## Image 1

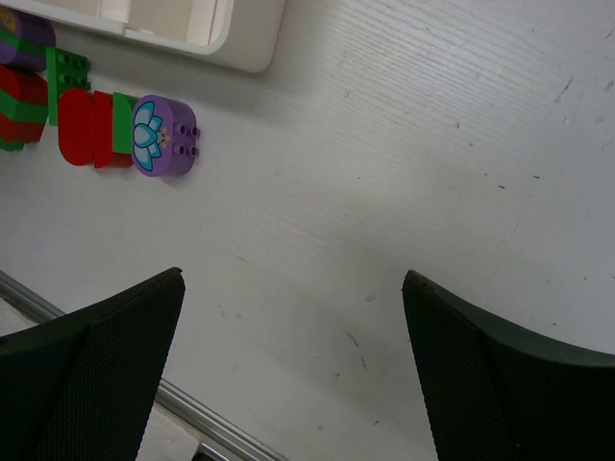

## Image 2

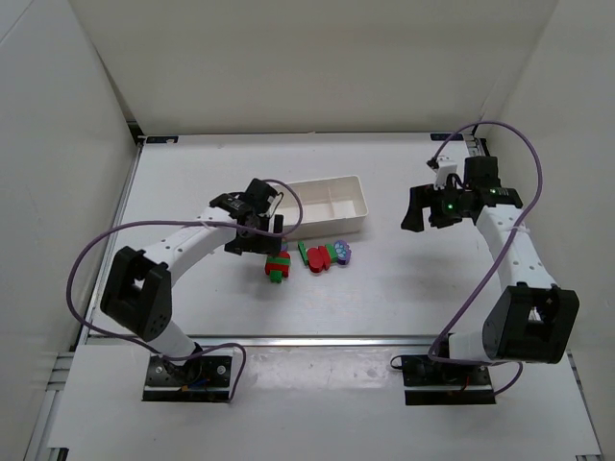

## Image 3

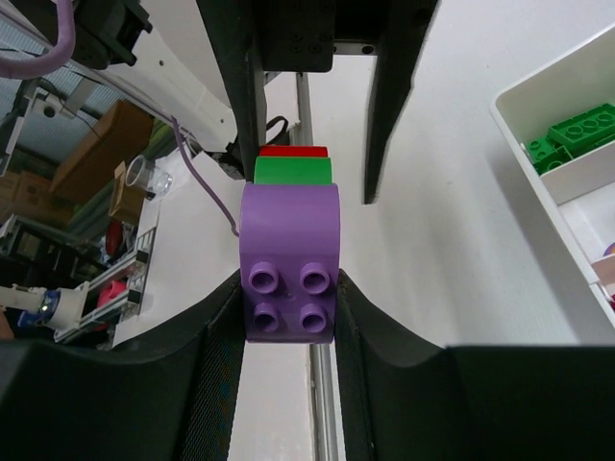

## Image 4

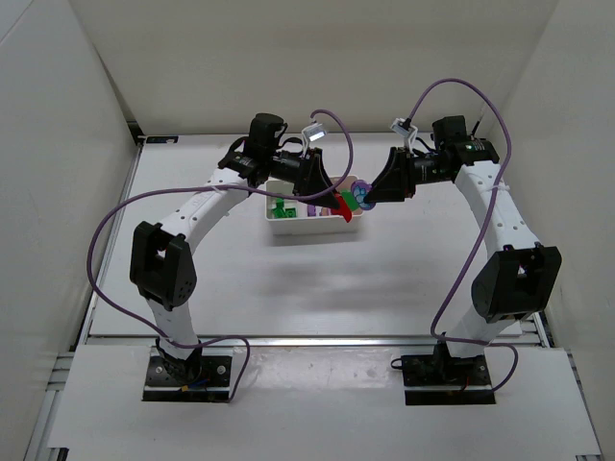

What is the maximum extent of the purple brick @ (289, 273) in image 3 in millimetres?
54 millimetres

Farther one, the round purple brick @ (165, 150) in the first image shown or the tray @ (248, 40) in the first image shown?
The round purple brick

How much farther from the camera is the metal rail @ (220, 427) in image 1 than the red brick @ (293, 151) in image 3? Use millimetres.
198 millimetres

